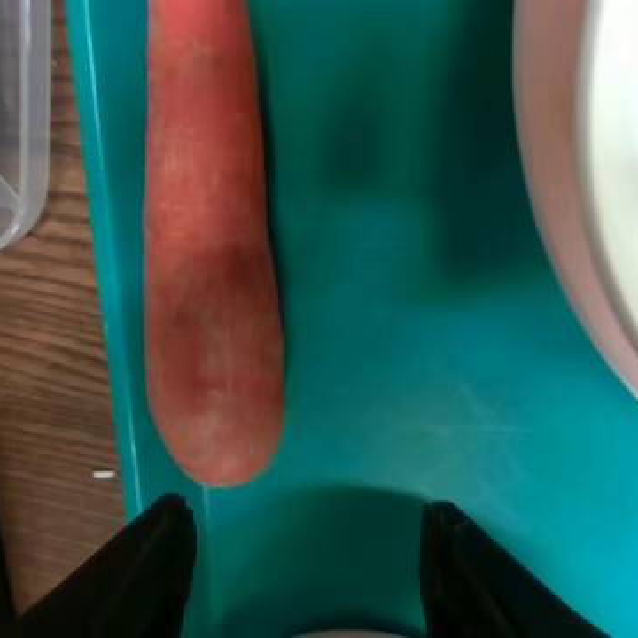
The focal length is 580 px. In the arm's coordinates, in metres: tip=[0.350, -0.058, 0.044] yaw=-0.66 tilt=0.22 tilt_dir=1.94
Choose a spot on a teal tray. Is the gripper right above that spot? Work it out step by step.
Teal tray: at (458, 399)
Spot straight below the gripper: (341, 396)
Error right in the image ≈ 0.027 m
Error up in the image ≈ 0.001 m
Image right, in the arm's axes = (cos(yaw), sin(yaw)) = (cos(-0.66), sin(-0.66)) = (0.790, -0.613)
Image up, in the arm's axes = (-sin(yaw), cos(yaw)) = (0.613, 0.790)
Move = error right × image right + error up × image up = 0.027 × (0.790, -0.613) + 0.001 × (0.613, 0.790) = (0.022, -0.016) m
Target = tip + move = (0.350, -0.058) + (0.022, -0.016) = (0.372, -0.074) m
Distance to move = √(0.022² + (-0.016)²) = 0.027 m
Lined up (within 0.02 m)? 0.027 ≥ 0.02, so no
